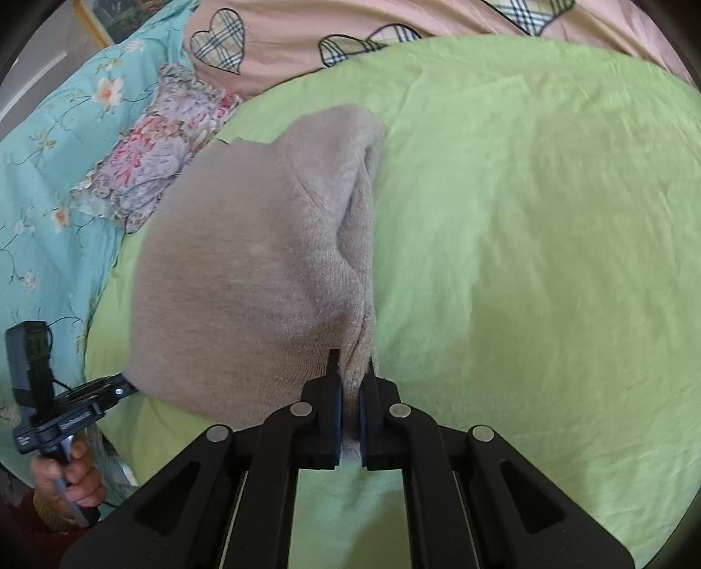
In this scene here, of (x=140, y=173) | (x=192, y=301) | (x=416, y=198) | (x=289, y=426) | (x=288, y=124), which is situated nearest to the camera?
(x=289, y=426)

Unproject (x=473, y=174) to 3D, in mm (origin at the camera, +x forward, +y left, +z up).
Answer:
(177, -96, 87)

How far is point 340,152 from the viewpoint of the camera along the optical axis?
0.483 feet

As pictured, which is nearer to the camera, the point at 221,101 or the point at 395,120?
the point at 395,120

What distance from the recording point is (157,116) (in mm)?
422

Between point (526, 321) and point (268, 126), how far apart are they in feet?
1.40

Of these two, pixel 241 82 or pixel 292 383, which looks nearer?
pixel 292 383

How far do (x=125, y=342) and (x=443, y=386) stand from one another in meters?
0.35

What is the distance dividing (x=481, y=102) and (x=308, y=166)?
21.7 centimetres

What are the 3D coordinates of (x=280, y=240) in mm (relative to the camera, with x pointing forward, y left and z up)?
(129, 33, 23)

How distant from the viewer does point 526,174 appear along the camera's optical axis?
15.8 cm

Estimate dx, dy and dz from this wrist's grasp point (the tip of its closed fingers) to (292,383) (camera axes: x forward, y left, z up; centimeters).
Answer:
(-1.6, 2.6, -0.6)

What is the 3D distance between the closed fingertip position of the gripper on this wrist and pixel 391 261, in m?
0.07

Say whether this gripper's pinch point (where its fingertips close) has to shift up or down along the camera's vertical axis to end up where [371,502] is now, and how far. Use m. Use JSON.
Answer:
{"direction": "down", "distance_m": 0.064}

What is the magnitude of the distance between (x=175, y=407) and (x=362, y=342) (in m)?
0.17

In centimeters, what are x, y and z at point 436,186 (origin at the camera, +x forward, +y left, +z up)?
(18.3, -6.6, 7.5)

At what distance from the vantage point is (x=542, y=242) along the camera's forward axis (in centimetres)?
12.6

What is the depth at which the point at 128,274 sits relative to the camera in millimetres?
354

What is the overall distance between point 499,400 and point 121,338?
15.73 inches

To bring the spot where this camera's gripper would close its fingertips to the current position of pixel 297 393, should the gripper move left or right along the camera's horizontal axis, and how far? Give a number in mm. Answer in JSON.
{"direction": "left", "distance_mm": 23}

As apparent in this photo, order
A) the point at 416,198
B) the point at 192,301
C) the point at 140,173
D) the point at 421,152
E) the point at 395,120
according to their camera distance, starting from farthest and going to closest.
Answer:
the point at 140,173
the point at 395,120
the point at 421,152
the point at 416,198
the point at 192,301

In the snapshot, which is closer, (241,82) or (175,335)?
(175,335)

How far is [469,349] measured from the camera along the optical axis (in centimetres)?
11.8

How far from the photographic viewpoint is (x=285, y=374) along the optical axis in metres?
0.12

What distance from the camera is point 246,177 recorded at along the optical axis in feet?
0.56

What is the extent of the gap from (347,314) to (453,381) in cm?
5.9

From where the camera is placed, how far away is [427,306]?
0.14 m
